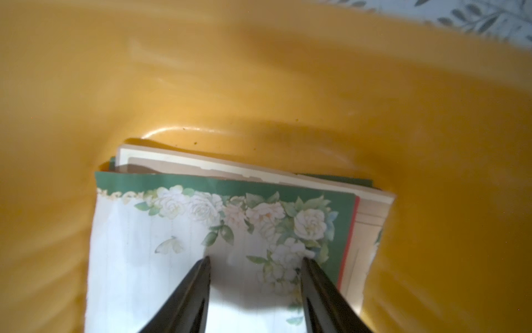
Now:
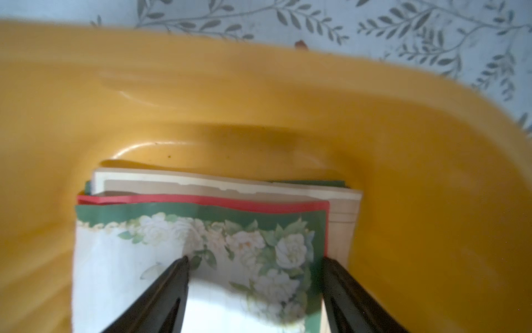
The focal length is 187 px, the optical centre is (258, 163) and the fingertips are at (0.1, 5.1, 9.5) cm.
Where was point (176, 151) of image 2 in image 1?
[202, 139]
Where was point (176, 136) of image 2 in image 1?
[204, 123]
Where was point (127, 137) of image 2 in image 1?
[156, 119]
